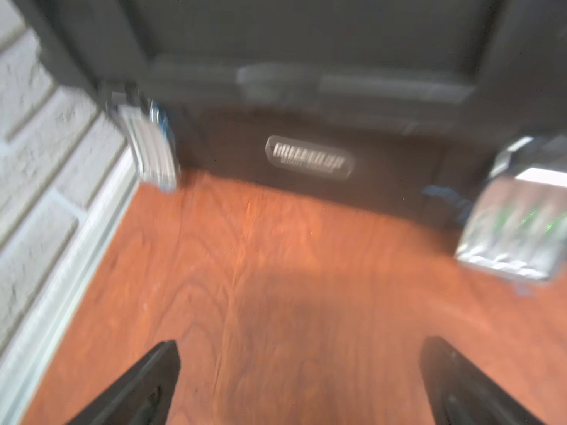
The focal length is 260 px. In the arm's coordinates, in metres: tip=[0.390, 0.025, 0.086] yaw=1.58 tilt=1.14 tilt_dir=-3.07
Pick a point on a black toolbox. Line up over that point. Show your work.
Black toolbox: pixel (318, 41)
Going straight down, the gripper lands at: (322, 368)
Offset right in the image ≈ 0.015 m
Offset up in the image ≈ 0.095 m
Image right, in the arm's axes = (cos(yaw), sin(yaw)) = (cos(1.58), sin(1.58)) = (-0.009, 1.000)
Image up, in the arm's axes = (-sin(yaw), cos(yaw)) = (-1.000, -0.009)
Move = offset right * image right + offset up * image up = 0.015 * (-0.009, 1.000) + 0.095 * (-1.000, -0.009) = (-0.095, 0.014) m
Goal = tip + move = (0.390, 0.025) + (-0.095, 0.014) = (0.295, 0.039) m
Distance to move = sqrt((-0.095)^2 + 0.014^2) = 0.096 m
Lined up before the move (within 0.02 m)? 0.096 >= 0.02, so no
